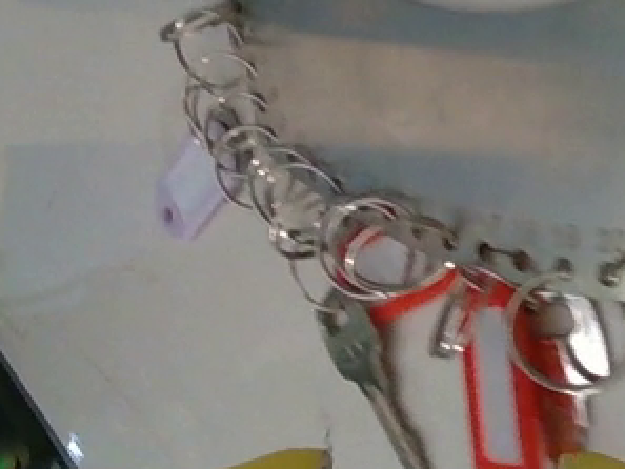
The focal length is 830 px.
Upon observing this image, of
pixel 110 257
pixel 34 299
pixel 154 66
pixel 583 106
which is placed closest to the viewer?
pixel 583 106

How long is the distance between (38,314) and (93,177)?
0.288ft

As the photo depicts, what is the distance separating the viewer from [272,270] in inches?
8.95

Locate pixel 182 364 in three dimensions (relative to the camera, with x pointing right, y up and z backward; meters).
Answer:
(-0.041, -0.041, -0.275)

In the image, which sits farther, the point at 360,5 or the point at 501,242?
the point at 360,5

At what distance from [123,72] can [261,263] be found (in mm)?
95

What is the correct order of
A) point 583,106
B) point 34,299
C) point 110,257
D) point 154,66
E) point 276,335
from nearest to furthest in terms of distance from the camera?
point 583,106 → point 276,335 → point 154,66 → point 110,257 → point 34,299

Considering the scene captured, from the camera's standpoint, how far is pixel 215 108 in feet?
0.786

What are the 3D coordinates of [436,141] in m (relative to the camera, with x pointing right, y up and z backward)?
(0.026, 0.020, -0.172)

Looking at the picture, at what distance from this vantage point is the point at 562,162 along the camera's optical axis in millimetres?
147

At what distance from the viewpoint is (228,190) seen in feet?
0.780

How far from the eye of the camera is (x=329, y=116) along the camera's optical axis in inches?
7.81

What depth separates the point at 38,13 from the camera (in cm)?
33.6

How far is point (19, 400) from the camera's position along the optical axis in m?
0.399

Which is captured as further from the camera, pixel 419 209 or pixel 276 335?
pixel 276 335

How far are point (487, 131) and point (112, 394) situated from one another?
208 mm

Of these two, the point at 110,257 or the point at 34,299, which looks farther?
the point at 34,299

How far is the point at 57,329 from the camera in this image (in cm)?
35.6

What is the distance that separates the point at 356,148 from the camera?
192 mm

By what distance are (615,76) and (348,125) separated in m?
0.072

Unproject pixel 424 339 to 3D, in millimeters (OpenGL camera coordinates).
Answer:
(25, -23, -183)

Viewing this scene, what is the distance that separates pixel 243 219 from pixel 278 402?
51mm

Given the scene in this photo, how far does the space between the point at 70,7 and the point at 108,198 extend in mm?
72
